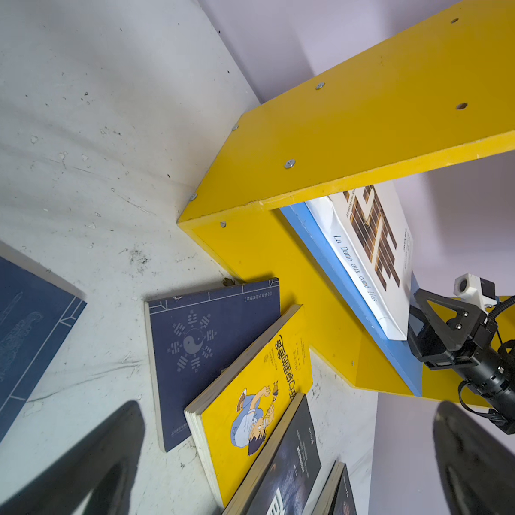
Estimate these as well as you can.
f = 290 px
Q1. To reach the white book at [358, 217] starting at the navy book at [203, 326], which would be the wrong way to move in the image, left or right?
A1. left

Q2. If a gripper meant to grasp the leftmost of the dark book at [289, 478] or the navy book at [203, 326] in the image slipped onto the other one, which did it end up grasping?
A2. the dark book

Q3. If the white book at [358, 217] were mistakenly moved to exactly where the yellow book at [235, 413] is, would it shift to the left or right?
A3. left

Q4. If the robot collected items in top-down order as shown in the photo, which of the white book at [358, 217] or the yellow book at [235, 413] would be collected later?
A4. the yellow book

